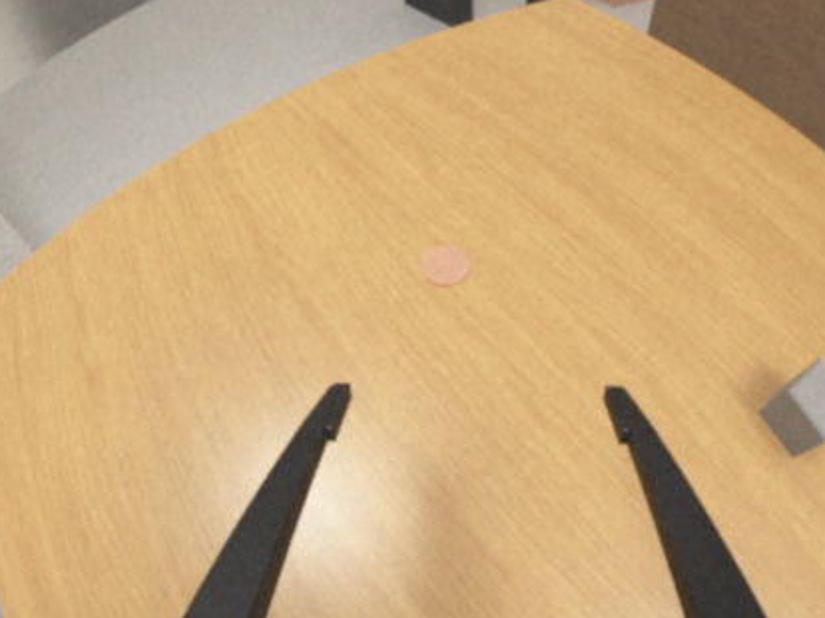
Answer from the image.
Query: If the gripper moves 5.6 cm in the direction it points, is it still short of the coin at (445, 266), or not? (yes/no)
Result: yes
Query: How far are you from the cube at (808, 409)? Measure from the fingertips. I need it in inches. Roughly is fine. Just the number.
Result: 6
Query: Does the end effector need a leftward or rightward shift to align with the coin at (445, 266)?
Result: left
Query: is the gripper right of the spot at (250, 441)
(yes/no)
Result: yes
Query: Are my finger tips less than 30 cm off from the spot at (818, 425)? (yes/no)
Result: yes
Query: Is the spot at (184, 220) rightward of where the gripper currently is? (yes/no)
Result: no
